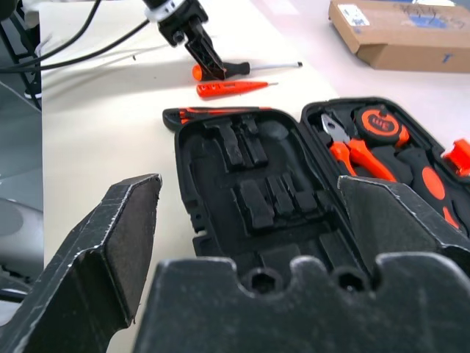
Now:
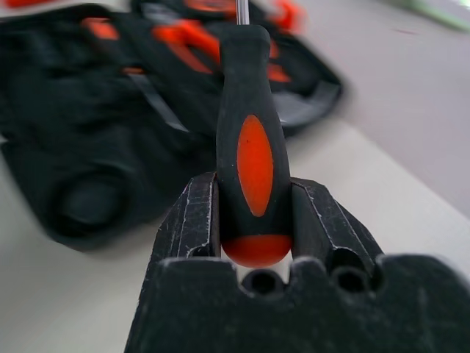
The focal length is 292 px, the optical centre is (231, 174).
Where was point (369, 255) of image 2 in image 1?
on the gripper
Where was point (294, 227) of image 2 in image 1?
on the gripper
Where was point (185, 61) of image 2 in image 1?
hidden
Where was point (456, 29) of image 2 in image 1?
out of view
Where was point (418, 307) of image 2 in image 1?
on the gripper
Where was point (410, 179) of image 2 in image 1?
out of view
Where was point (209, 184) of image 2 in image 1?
on the gripper
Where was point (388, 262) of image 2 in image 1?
on the gripper
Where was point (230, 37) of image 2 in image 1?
moved
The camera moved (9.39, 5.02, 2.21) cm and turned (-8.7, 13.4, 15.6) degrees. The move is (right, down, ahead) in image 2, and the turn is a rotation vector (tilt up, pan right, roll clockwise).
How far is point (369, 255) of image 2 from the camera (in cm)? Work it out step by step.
In image 1: it moves with the camera, so can't triangulate
Depth by eye ≈ 6.5 cm
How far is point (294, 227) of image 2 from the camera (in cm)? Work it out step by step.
In image 1: it moves with the camera, so can't triangulate
Depth by eye ≈ 8.9 cm
